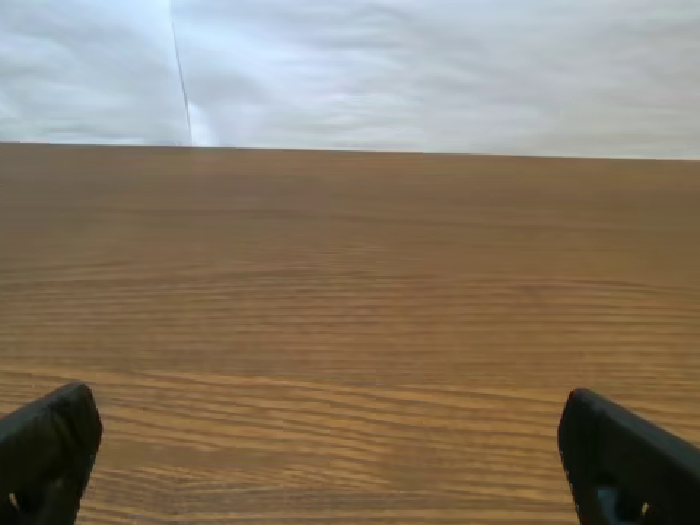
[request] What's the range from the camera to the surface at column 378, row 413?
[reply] Estimated at 0.296m.
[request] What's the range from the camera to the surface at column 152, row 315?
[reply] Estimated at 0.362m.
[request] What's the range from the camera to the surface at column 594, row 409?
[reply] Estimated at 0.090m.
